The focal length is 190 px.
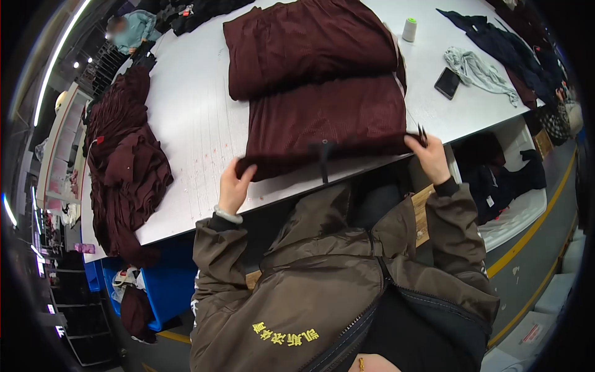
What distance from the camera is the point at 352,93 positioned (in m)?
0.479

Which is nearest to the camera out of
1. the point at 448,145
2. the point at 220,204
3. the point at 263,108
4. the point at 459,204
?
the point at 459,204

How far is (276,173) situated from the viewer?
41.2 centimetres

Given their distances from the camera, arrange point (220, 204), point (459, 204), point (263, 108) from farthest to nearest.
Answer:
point (263, 108) → point (220, 204) → point (459, 204)

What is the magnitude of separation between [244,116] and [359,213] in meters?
0.464

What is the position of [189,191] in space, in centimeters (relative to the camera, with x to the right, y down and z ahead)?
(-35.6, 2.0, 54.5)

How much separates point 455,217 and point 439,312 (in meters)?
0.201

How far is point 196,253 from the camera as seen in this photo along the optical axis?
0.362m

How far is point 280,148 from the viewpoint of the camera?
0.460 metres

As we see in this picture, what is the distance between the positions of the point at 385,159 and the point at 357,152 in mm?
83

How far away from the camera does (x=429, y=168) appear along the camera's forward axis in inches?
12.15

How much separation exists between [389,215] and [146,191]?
0.818 m

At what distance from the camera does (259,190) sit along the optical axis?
1.609ft

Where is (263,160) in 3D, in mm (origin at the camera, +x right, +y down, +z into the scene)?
(-72, -49, 370)

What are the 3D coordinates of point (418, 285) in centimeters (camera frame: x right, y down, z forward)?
(16.4, 13.8, 20.0)

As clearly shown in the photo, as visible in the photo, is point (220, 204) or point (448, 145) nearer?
point (220, 204)

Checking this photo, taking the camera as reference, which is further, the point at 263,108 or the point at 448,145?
the point at 448,145

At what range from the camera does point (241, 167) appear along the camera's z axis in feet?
1.229

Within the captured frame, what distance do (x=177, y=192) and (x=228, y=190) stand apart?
0.331 metres

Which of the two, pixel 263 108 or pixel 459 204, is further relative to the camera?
pixel 263 108

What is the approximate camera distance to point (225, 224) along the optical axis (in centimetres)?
39.5

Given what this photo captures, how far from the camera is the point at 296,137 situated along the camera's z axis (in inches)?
18.47

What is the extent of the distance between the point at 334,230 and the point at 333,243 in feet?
0.254
